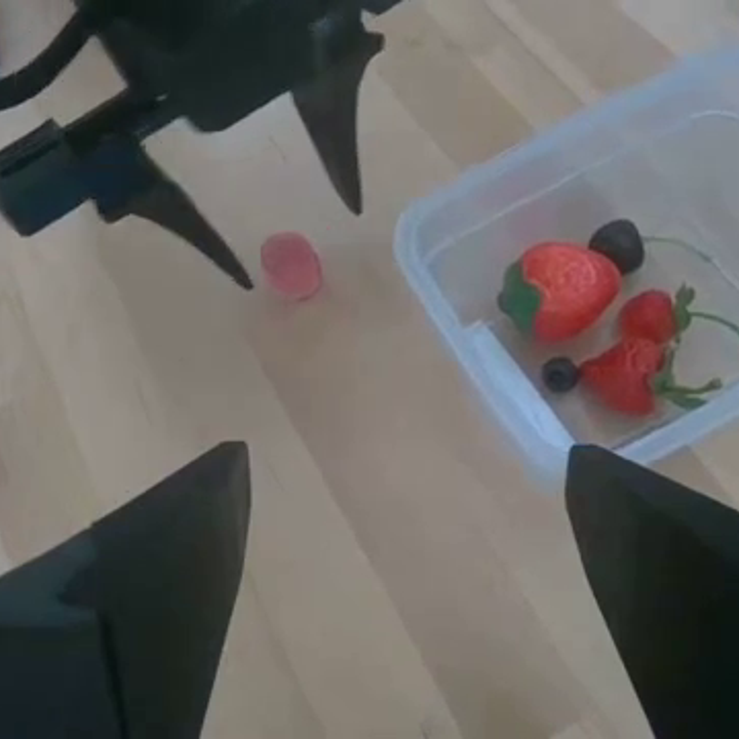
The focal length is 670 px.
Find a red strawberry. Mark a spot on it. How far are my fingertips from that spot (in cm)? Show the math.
Where the fingertips would meet: pixel (422, 482), depth ≈ 10.9 cm
Red strawberry: pixel (627, 376), depth ≈ 28.3 cm
Forward = object depth − fingertip depth = 28.3 − 10.9 = 17.4 cm
Right of the fingertips ≈ 10.4 cm
Down from the fingertips ≈ -1.5 cm
Straight-line distance = √(forward² + right² + down²) = √(17.4² + 10.4² + (-1.5)²) = 20.3 cm
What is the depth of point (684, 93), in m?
0.264
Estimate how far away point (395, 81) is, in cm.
39.2
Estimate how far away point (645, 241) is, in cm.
32.5
